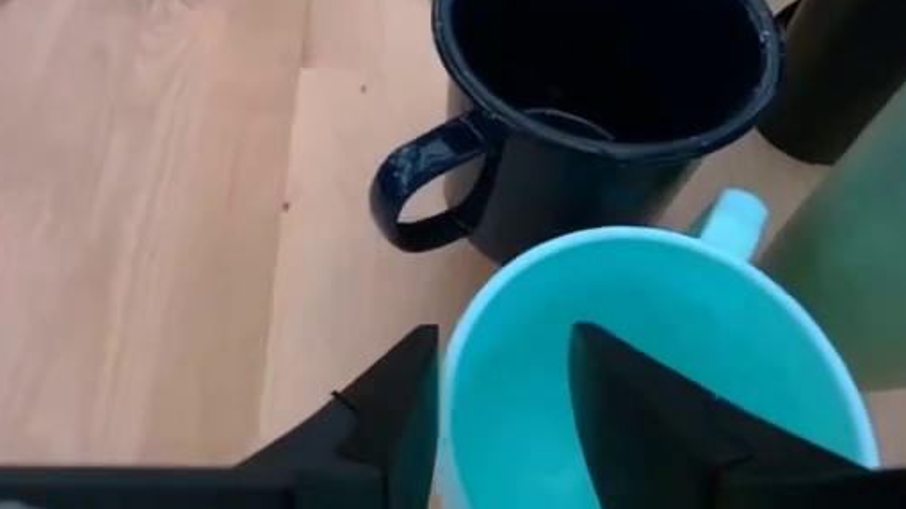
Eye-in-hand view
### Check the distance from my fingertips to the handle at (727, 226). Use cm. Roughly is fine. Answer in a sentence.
The distance from the fingertips to the handle at (727, 226) is 7 cm.

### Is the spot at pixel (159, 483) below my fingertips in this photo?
Yes.

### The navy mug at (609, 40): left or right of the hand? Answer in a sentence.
To center on the navy mug at (609, 40), the arm must translate right.

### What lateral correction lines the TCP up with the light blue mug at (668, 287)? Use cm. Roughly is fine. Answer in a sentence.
With respect to the gripper tips, the lateral displacement of the light blue mug at (668, 287) is 4 cm right.

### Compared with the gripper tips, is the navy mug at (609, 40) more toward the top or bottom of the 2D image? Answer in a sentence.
The navy mug at (609, 40) is closer to the top edge than the gripper tips.

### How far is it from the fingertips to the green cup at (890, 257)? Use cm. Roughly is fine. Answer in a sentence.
Measured at the fingertips, my distance to the green cup at (890, 257) is 11 cm.

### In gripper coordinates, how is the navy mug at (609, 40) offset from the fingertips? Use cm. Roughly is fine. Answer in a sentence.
The hand-frame displacement from the fingertips to the navy mug at (609, 40) is 5 cm right, 5 cm up and 13 cm forward.

